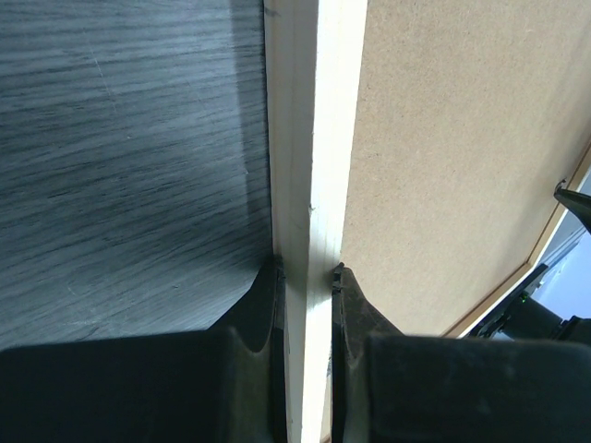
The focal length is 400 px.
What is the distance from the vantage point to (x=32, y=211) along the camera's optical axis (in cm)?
8.9

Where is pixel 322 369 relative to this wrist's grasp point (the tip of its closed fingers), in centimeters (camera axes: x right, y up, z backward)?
(0.5, -4.8, -2.9)

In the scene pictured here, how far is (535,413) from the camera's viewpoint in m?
0.029

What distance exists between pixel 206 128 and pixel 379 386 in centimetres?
8.2

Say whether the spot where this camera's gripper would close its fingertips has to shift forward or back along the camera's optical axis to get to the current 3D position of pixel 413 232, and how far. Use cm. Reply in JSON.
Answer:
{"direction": "forward", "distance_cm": 4.6}

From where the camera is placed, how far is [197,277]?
130 millimetres

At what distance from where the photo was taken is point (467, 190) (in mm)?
213

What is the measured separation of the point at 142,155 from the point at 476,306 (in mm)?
383

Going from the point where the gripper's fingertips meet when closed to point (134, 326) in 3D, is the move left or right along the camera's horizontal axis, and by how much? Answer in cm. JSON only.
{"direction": "left", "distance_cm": 5.6}

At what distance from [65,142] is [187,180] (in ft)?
0.101

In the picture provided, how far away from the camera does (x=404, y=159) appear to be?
6.06 inches

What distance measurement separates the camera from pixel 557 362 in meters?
0.031

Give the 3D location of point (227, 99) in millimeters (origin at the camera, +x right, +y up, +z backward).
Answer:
(-17, 31, -103)

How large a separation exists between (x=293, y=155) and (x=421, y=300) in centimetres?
18.9

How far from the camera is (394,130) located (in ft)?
0.457

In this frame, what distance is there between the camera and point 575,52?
207mm

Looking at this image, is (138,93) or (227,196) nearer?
(138,93)

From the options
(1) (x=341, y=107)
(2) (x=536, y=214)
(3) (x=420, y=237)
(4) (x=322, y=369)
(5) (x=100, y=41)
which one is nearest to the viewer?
(5) (x=100, y=41)

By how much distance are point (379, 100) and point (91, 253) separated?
0.093 meters

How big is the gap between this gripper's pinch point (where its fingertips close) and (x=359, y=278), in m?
0.044

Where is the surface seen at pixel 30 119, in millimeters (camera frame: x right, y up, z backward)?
(-50, 19, -79)

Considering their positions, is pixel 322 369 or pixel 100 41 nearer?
pixel 100 41

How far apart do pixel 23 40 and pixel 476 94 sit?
6.05 inches

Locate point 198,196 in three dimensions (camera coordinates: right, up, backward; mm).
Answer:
(-27, 7, -113)

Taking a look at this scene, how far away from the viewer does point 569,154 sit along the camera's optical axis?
312 mm

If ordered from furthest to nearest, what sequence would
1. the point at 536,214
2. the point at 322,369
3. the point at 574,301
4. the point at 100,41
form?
the point at 574,301, the point at 536,214, the point at 322,369, the point at 100,41

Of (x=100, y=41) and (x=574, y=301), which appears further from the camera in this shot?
(x=574, y=301)
